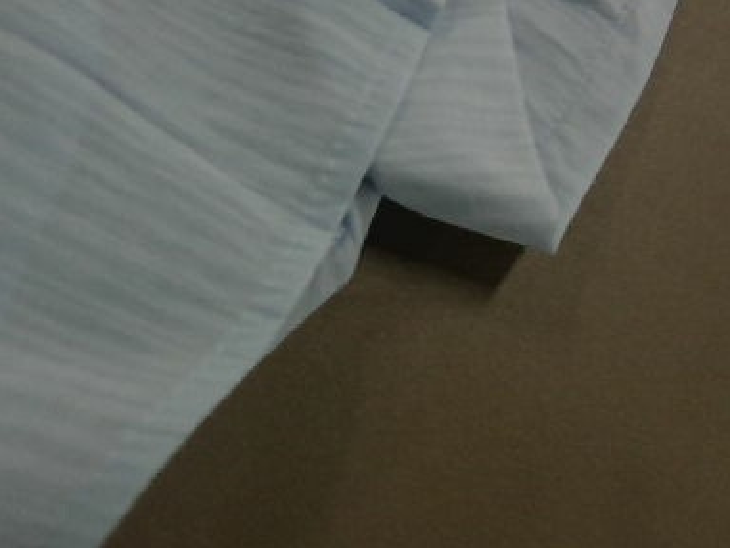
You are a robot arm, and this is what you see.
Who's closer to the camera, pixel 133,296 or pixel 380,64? Pixel 133,296
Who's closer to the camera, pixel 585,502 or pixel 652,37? Pixel 585,502
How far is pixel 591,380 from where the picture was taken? 7.6 in
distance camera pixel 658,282 8.0 in
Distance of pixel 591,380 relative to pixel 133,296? 3.9 in
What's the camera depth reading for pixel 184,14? 7.0 in
